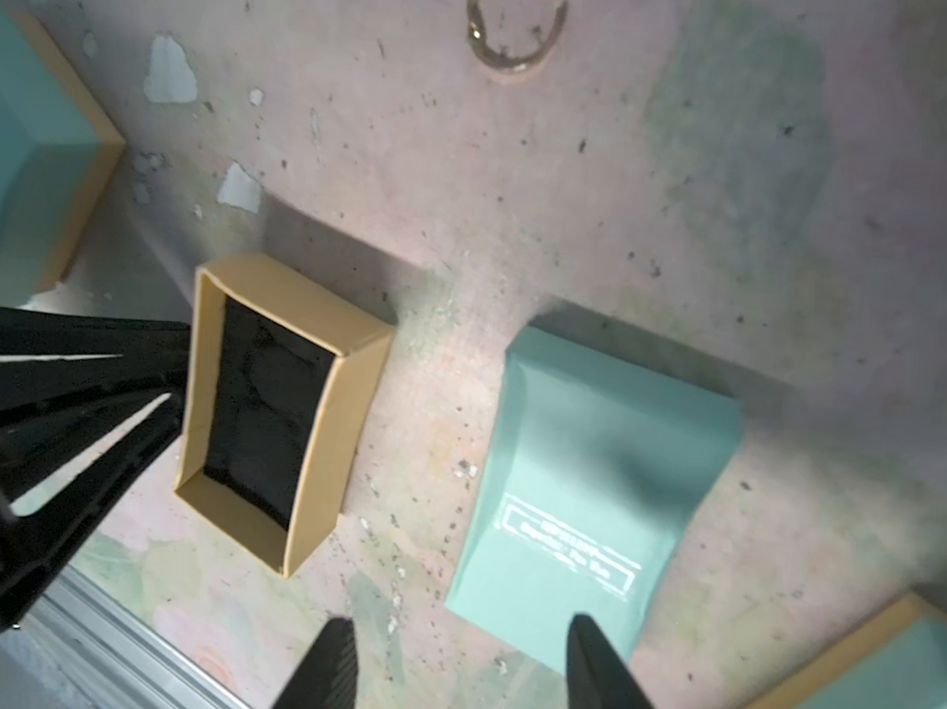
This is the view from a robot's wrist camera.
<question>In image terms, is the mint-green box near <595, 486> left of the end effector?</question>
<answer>No.</answer>
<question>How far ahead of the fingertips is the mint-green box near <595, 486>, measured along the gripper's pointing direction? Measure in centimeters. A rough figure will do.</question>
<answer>Roughly 3 cm.</answer>
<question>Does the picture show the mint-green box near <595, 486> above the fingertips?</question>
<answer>Yes.</answer>
